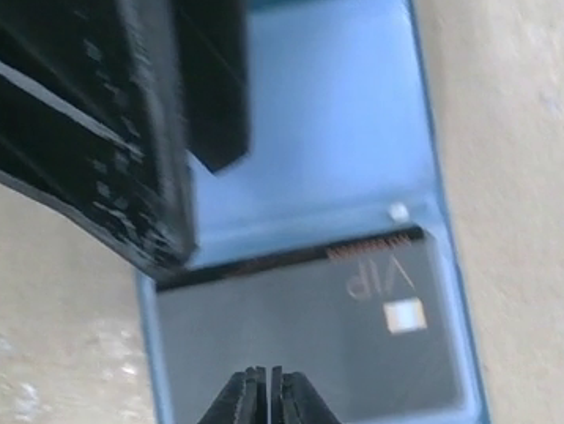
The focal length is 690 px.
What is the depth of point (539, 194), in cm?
21.6
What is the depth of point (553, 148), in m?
0.22
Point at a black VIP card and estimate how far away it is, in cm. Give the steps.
Location: (328, 309)
Edges: (163, 365), (444, 315)
Span in the image = sqrt((444 - 163)^2 + (365 - 315)^2) = 285 px
True span: about 8.7 cm
Depth = focal length * true span / span in the image = 690 * 8.7 / 285 = 21.1 cm
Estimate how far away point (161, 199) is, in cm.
14.4
